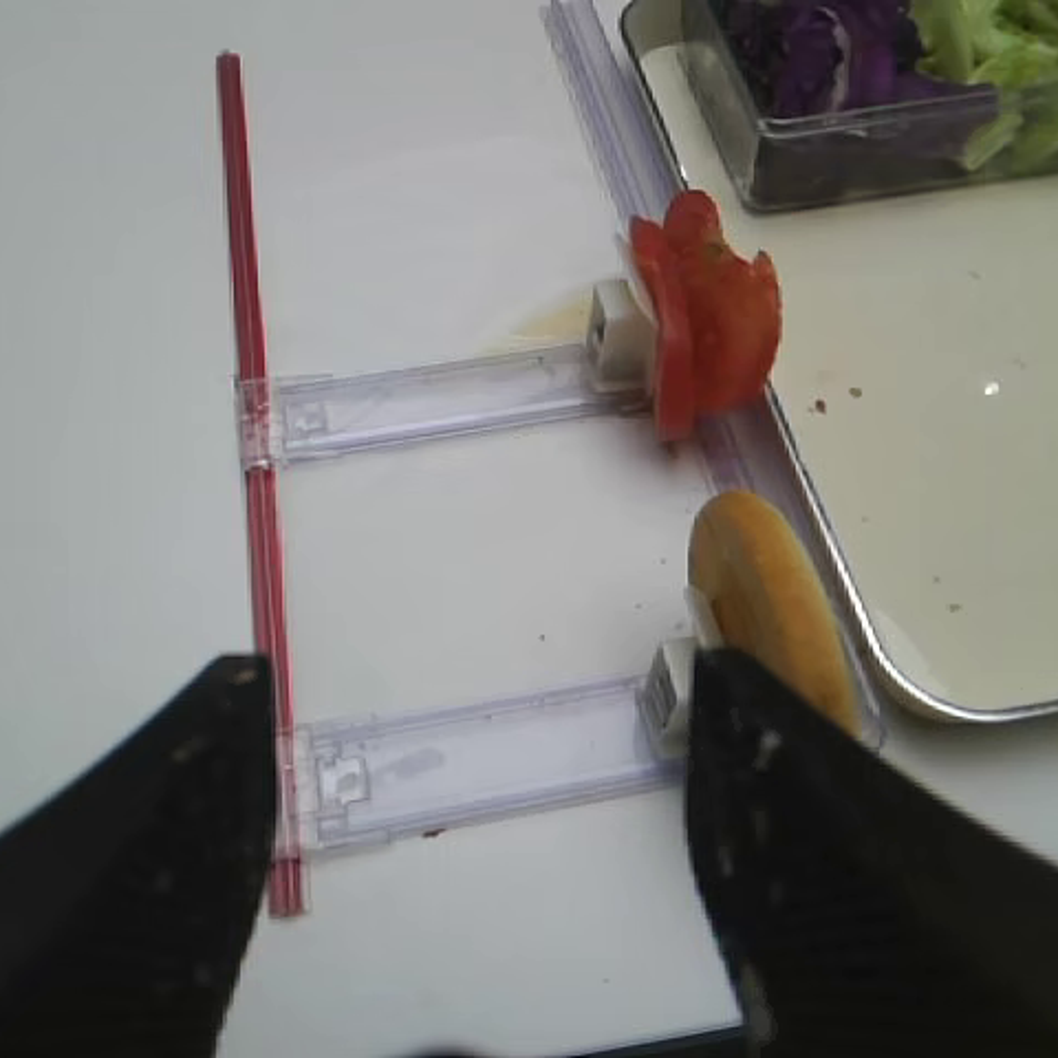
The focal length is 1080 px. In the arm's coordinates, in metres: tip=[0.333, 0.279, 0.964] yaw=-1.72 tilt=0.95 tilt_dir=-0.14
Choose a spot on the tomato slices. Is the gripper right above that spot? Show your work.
Tomato slices: at (706, 320)
Spot straight below the gripper: (491, 1002)
Error right in the image ≈ 0.077 m
Error up in the image ≈ 0.201 m
Image right, in the arm's axes = (cos(yaw), sin(yaw)) = (cos(-1.72), sin(-1.72)) = (-0.149, -0.989)
Image up, in the arm's axes = (-sin(yaw), cos(yaw)) = (0.989, -0.149)
Move = error right × image right + error up × image up = 0.077 × (-0.149, -0.989) + 0.201 × (0.989, -0.149) = (0.187, -0.106) m
New position = tip + move = (0.333, 0.279) + (0.187, -0.106) = (0.520, 0.173) m
Distance to move = √(0.187² + (-0.106)²) = 0.215 m
Lined up (within 0.02 m)? 0.215 ≥ 0.02, so no
